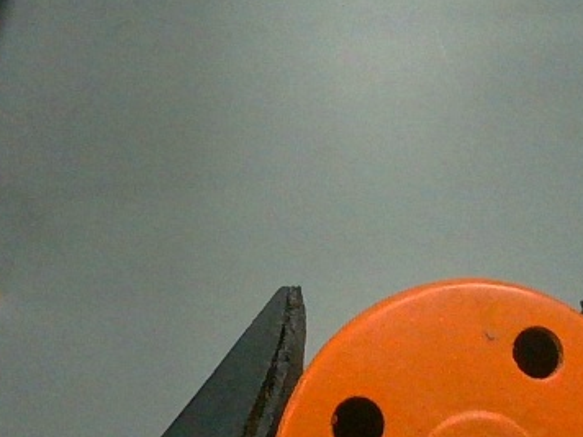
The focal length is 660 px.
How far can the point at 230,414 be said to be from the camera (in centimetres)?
6.8

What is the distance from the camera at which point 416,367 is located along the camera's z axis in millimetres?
75

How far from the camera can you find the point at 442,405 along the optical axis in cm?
7.2

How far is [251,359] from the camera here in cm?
7.4

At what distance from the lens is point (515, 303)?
7.6cm

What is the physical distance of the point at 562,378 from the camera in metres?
0.07
